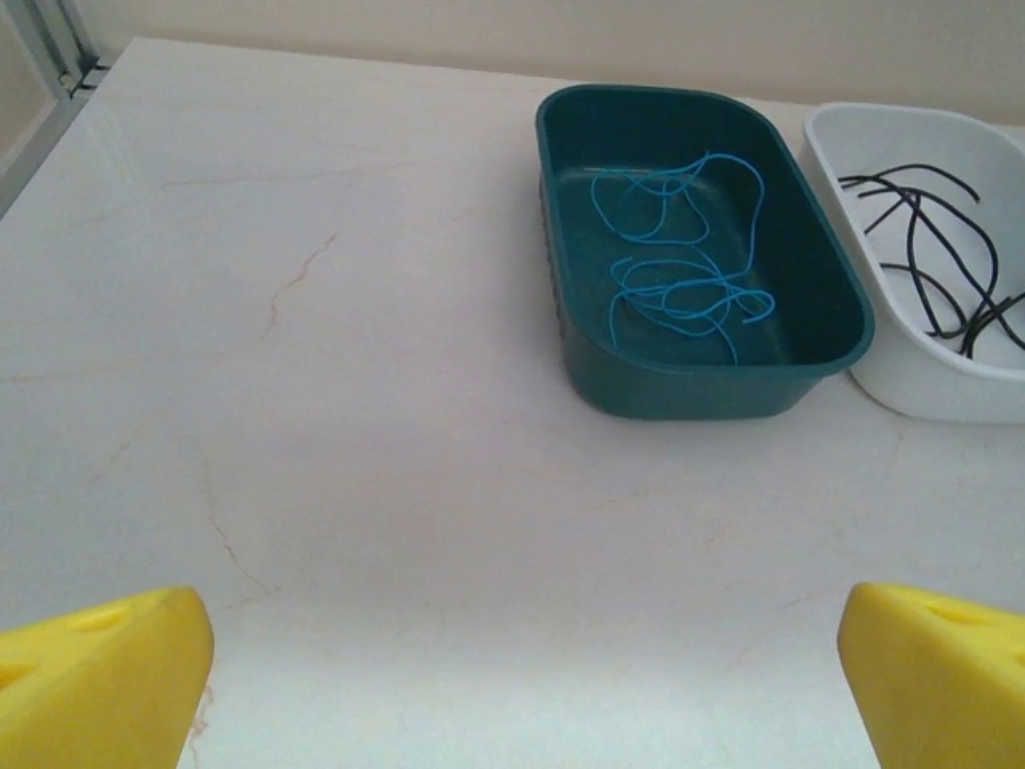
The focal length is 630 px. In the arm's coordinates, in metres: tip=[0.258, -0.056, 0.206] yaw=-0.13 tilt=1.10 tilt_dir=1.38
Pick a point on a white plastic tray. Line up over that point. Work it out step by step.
White plastic tray: at (913, 372)
Going straight down, the gripper lands at: (462, 767)
Offset right in the picture ≈ 0.230 m
Offset up in the picture ≈ 0.178 m
Picture right, in the arm's axes = (cos(yaw), sin(yaw)) = (cos(-0.13), sin(-0.13)) = (0.992, -0.130)
Picture up, in the arm's axes = (-sin(yaw), cos(yaw)) = (0.130, 0.992)
Move = offset right * picture right + offset up * picture up = 0.230 * (0.992, -0.130) + 0.178 * (0.130, 0.992) = (0.251, 0.147) m
Target = tip + move = (0.258, -0.056) + (0.251, 0.147) = (0.509, 0.091) m
Length of the move = sqrt(0.251^2 + 0.147^2) = 0.291 m
Lined up before moving (within 0.02 m)? 0.291 >= 0.02, so no
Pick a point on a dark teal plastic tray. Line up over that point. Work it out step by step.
Dark teal plastic tray: at (660, 375)
Going straight down, the gripper lands at: (462, 767)
Offset right in the picture ≈ 0.081 m
Offset up in the picture ≈ 0.151 m
Picture right, in the arm's axes = (cos(yaw), sin(yaw)) = (cos(-0.13), sin(-0.13)) = (0.992, -0.130)
Picture up, in the arm's axes = (-sin(yaw), cos(yaw)) = (0.130, 0.992)
Move = offset right * picture right + offset up * picture up = 0.081 * (0.992, -0.130) + 0.151 * (0.130, 0.992) = (0.100, 0.139) m
Target = tip + move = (0.258, -0.056) + (0.100, 0.139) = (0.358, 0.083) m
Length of the move = sqrt(0.100^2 + 0.139^2) = 0.171 m
Lined up before moving (within 0.02 m)? 0.171 >= 0.02, so no
